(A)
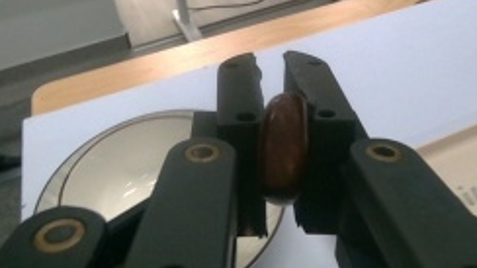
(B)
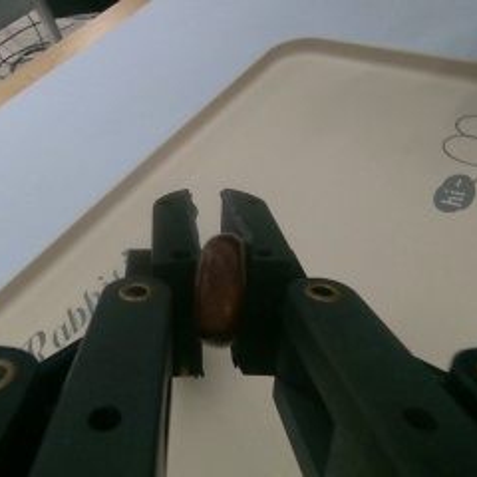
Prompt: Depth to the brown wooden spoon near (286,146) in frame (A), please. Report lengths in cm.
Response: Approximately 8.5 cm.

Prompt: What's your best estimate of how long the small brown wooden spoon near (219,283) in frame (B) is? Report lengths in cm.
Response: Approximately 2.2 cm.

